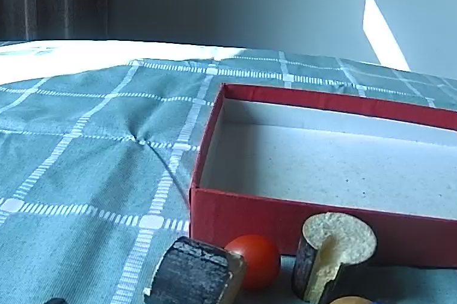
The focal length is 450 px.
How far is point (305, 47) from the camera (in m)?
1.125
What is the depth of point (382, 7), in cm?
100.6
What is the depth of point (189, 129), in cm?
36.1
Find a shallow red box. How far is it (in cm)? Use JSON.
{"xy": [414, 234], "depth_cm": 20.9}
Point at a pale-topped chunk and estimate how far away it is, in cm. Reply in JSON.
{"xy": [333, 255], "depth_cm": 18.6}
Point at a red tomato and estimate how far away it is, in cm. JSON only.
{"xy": [255, 261], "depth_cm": 19.5}
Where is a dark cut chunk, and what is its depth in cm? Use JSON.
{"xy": [195, 290], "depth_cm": 16.8}
